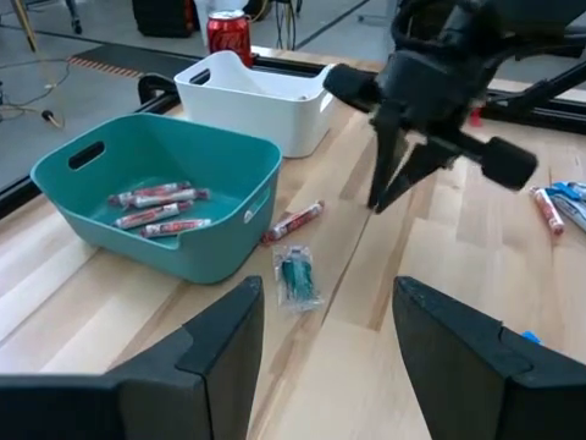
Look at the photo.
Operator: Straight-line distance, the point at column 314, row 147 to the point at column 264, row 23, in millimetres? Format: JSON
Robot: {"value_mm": 3539}
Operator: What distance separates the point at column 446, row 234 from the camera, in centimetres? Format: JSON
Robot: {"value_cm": 39.6}
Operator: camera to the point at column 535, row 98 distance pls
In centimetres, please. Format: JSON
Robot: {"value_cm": 55.9}
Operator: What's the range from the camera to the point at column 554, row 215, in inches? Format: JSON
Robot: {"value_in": 15.7}
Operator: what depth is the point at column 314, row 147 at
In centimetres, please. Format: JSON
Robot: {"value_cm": 51.6}
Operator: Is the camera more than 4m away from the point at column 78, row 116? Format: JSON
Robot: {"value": false}
